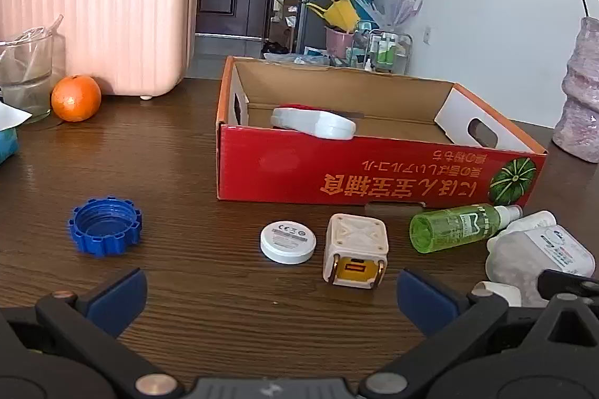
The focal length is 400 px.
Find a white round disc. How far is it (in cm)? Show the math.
Location: (288, 242)
Opposite edges: (260, 239), (315, 246)
Size in pixels = √((315 − 260)² + (246 − 239)²) = 55 px
Physical size ≈ 4.1 cm
Depth = focal length × physical size ÷ size in pixels = 400 × 4.1 ÷ 55 = 29.8 cm
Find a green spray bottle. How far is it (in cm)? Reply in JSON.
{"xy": [465, 226], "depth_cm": 29.0}
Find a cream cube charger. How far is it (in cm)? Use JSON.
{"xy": [357, 252], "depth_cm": 24.5}
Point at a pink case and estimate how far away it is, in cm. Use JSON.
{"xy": [91, 8], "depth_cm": 43.4}
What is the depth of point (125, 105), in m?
0.50
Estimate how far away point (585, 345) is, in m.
0.06
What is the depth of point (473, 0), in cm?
132.3
